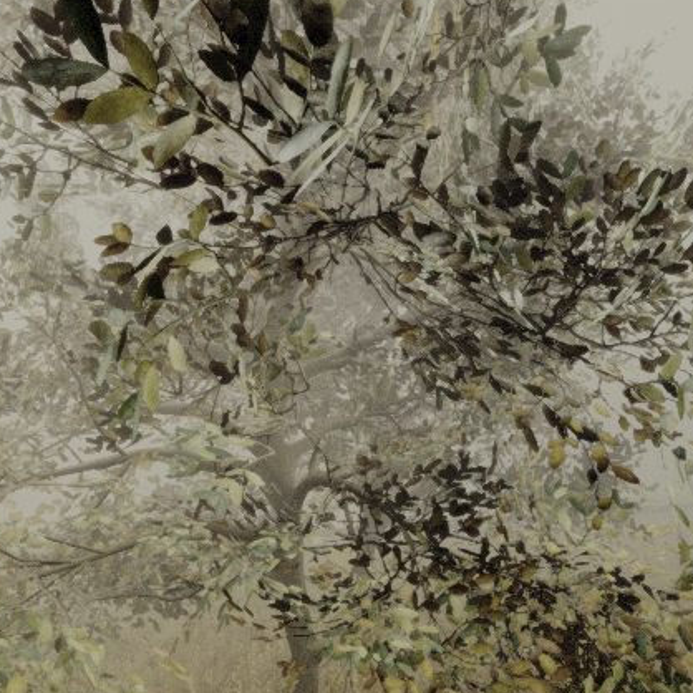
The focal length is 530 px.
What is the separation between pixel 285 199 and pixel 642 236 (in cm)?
167

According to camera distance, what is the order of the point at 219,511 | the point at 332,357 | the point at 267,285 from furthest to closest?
the point at 332,357
the point at 267,285
the point at 219,511

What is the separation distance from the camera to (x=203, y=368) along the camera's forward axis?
16.3 feet

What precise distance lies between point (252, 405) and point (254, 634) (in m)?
8.84

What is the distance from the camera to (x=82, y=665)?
3.48 meters

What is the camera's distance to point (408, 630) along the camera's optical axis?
3.60m

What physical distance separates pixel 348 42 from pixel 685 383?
2.37 meters

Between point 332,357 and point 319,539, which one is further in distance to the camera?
point 332,357

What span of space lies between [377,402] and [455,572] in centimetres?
388

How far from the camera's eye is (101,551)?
4723 millimetres

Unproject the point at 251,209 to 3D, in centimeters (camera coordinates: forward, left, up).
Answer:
(196, 35, 51)

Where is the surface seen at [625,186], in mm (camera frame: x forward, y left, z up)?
(2320, -1248, 715)

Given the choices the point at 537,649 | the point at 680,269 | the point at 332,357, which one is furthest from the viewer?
the point at 332,357

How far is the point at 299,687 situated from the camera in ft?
22.6

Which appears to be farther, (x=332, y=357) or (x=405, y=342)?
(x=332, y=357)

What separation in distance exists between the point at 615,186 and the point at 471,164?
3.78 meters

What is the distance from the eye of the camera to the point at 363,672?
383 cm

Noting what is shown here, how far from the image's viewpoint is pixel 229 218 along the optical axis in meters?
1.94

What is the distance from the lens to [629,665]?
12.1ft

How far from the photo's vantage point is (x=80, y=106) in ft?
4.71

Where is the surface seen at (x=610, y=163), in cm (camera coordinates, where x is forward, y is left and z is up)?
(519, -264, 183)

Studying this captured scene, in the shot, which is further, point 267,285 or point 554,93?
point 554,93

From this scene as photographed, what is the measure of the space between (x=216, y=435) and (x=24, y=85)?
8.00 feet
